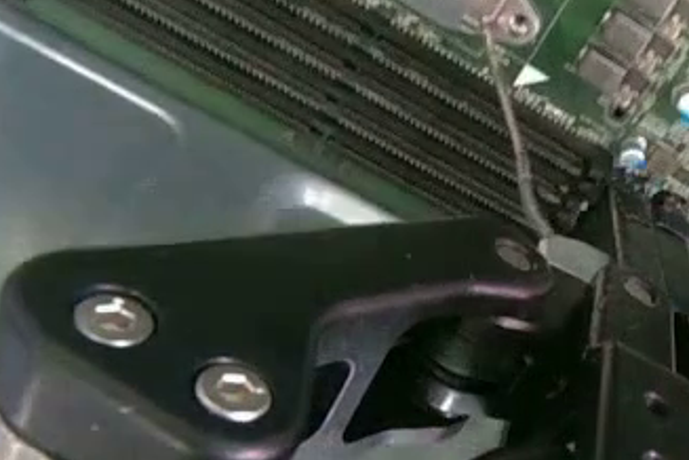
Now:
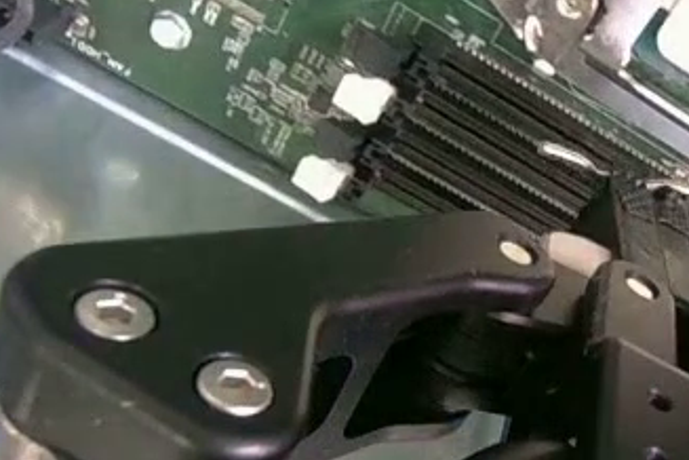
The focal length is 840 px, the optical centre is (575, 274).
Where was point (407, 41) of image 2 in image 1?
out of view
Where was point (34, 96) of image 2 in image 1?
out of view
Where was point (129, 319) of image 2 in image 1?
on the gripper
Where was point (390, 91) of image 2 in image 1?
out of view
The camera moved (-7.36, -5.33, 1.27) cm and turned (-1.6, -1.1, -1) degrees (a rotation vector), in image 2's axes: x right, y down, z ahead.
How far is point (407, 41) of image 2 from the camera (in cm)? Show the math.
Match in image 1: out of view, so can't triangulate
Depth ≈ 15.4 cm
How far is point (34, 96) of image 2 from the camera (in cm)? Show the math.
Match in image 1: out of view, so can't triangulate
Depth ≈ 16.2 cm
